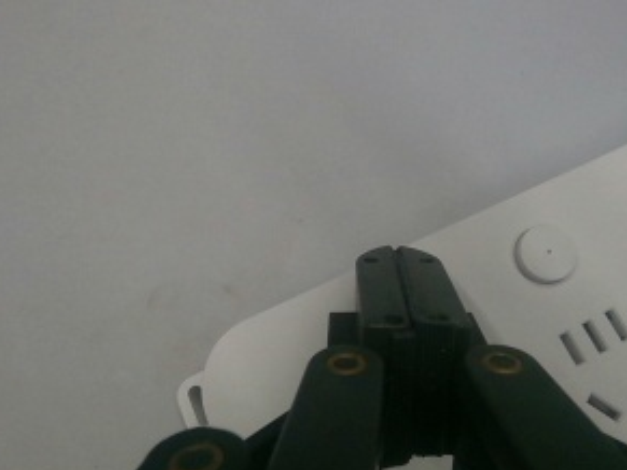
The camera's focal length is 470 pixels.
Rotate the picture 90 degrees clockwise: which edge, top or bottom, is the power strip now closer to? Answer: bottom
Viewed in portrait after an anticlockwise quarter-turn, does the round button at (544,251) lie toward the bottom or top? Answer: top
Should a planner that only sees the right half of the picture be able to grasp the power strip? Answer: yes
To centre the round button at (544,251) in the next shot, should the wrist yaw left or right? Answer: right
